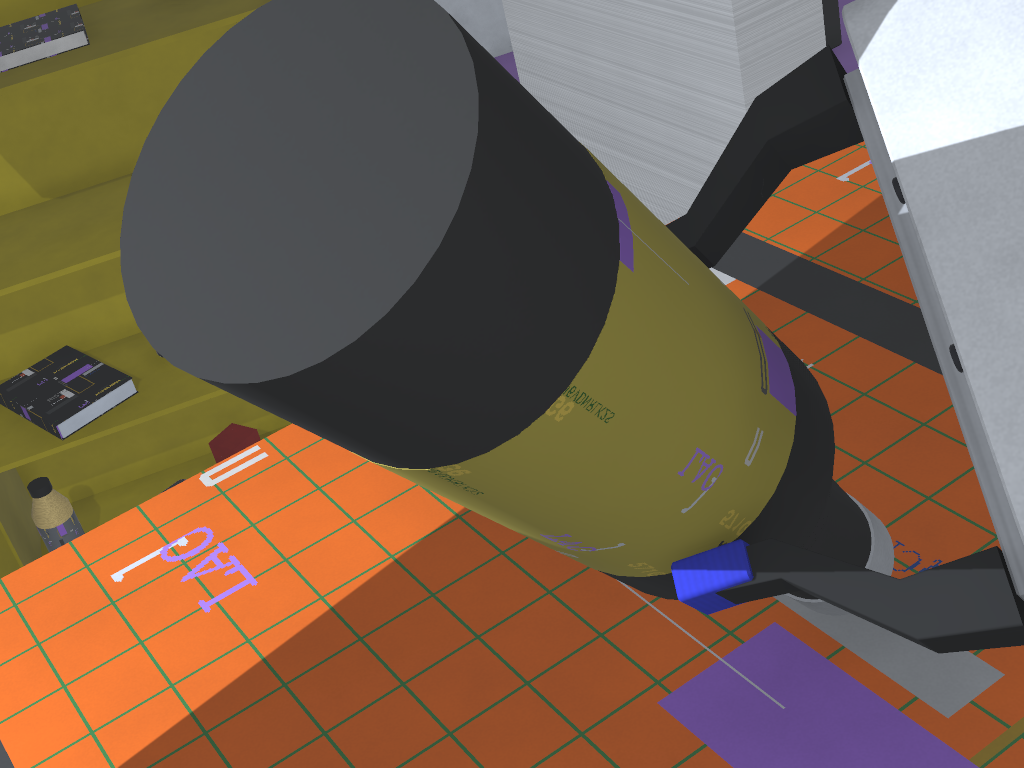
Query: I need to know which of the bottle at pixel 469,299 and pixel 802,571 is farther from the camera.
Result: pixel 802,571
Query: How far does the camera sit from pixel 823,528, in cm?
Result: 32
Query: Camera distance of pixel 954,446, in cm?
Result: 44
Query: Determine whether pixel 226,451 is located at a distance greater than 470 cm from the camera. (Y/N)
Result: N
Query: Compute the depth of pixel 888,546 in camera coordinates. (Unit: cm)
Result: 37
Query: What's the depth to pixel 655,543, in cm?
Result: 26
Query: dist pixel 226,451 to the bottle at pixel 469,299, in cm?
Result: 195
